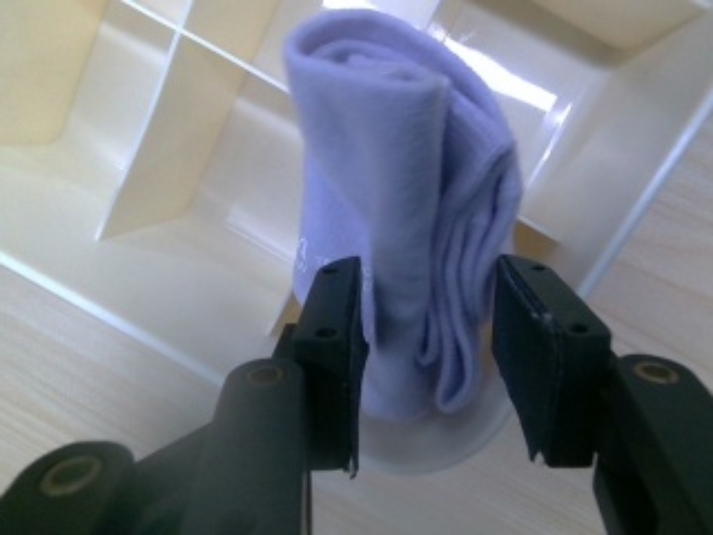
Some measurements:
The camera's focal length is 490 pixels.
how much deeper in the frame is the point at (45, 420) than the point at (631, 226)
Use mm. -> 129
how much deeper in the frame is the point at (103, 348) than the point at (526, 137)
Use mm. -> 47
how much deeper in the frame is the point at (584, 498) than the point at (72, 224)
Use mm. -> 41
How far does the point at (203, 391) lie from the point of view of this shot? Use mm. -> 205
